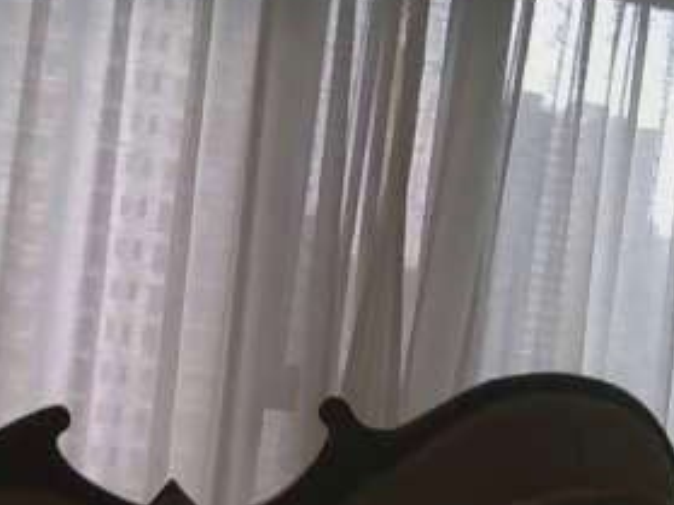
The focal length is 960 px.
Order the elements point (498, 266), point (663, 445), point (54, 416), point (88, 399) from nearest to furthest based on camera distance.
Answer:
point (54, 416)
point (663, 445)
point (88, 399)
point (498, 266)

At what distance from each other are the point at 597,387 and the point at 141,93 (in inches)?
51.17

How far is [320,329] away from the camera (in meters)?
2.49

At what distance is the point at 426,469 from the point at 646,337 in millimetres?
1145

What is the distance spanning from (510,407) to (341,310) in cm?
68.0

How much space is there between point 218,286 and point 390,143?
1.952 feet

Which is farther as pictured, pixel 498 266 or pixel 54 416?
pixel 498 266

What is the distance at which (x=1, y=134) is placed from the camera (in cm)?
230.2

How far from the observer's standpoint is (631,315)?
2.77 meters

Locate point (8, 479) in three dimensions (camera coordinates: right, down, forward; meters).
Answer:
(-0.607, 0.416, 1.675)

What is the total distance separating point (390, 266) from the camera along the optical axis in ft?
8.35

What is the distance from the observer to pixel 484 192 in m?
2.67

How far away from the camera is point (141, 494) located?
2.33 metres

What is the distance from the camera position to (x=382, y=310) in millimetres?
2528

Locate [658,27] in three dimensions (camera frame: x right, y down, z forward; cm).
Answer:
(89.6, -62.5, 284.9)

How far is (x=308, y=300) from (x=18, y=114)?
863 millimetres

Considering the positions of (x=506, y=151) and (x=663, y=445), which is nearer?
(x=663, y=445)

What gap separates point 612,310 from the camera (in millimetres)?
2753

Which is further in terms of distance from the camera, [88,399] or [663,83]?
[663,83]

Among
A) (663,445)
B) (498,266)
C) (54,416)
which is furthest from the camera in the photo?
(498,266)

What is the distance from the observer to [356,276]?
8.321ft

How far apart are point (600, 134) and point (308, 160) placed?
0.85m

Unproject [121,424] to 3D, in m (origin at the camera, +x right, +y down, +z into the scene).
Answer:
(-0.543, 0.429, 2.330)
